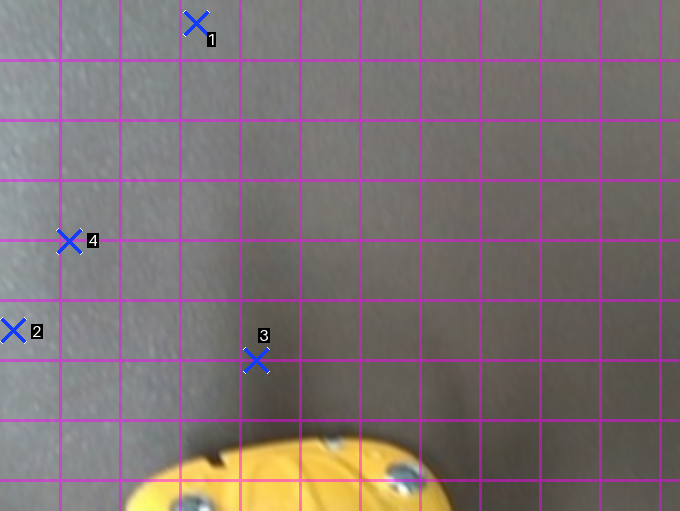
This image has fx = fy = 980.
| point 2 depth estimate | 14.7 centimetres |
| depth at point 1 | 14.8 centimetres |
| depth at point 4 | 14.7 centimetres |
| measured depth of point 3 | 14.9 centimetres |
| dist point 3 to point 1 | 5.1 centimetres |
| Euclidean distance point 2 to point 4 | 1.6 centimetres |
